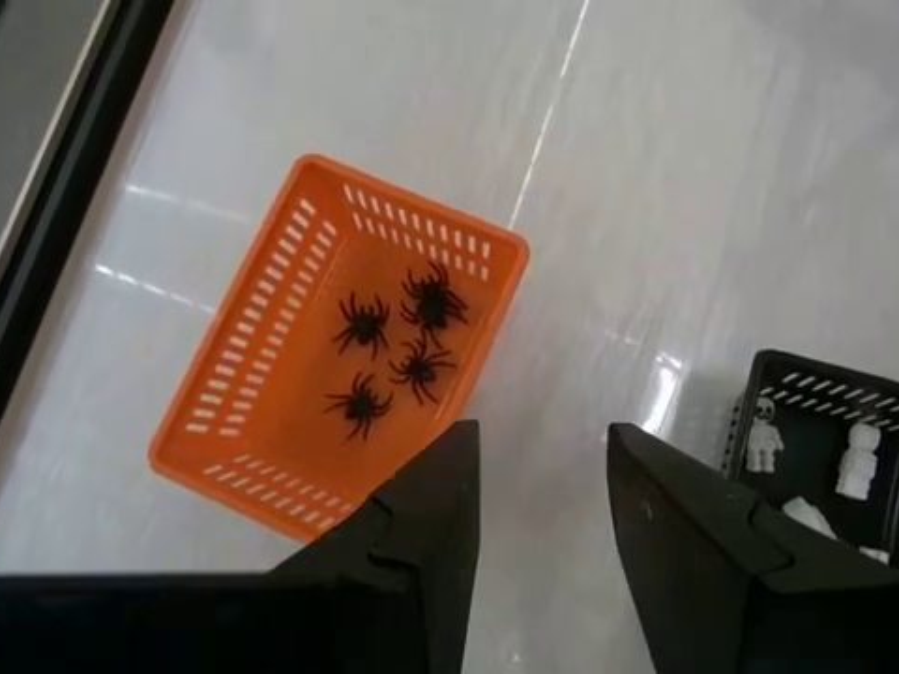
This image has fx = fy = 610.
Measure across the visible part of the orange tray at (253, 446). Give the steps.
Physical span ≈ 15.0 cm
Opposite edges: (260, 518), (420, 198)
Span in pixels = √((420 − 260)² + (518 − 198)²) = 358 px
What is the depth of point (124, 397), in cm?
31.4
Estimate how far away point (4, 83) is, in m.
1.293
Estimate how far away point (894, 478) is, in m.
0.287
